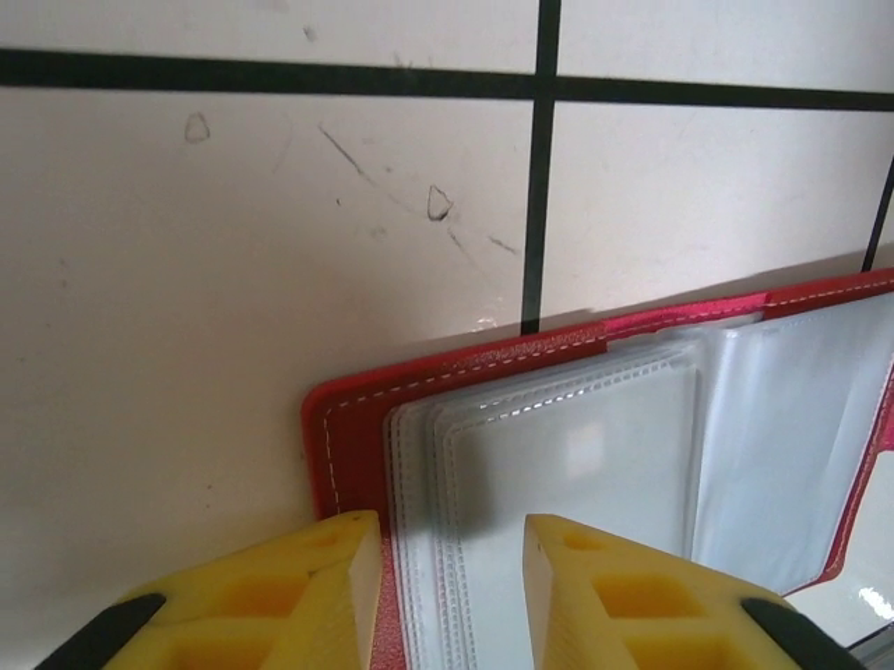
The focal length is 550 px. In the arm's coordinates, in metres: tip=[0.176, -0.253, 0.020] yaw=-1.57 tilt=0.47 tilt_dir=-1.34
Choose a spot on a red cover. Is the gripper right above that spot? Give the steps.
Red cover: pixel (345, 411)
Where the gripper would land: (439, 521)
Gap right in the image ≈ -0.014 m
Gap up in the image ≈ 0.023 m
Image right, in the arm's axes = (cos(yaw), sin(yaw)) = (cos(-1.57), sin(-1.57)) = (0.001, -1.000)
Image up, in the arm's axes = (-sin(yaw), cos(yaw)) = (1.000, 0.001)
Move = gap right * image right + gap up * image up = -0.014 * (0.001, -1.000) + 0.023 * (1.000, 0.001) = (0.023, 0.014) m
New position = tip + move = (0.176, -0.253) + (0.023, 0.014) = (0.199, -0.239) m
Distance to move = sqrt(0.023^2 + 0.014^2) = 0.027 m
Lined up (within 0.02 m)? 0.027 >= 0.02, so no
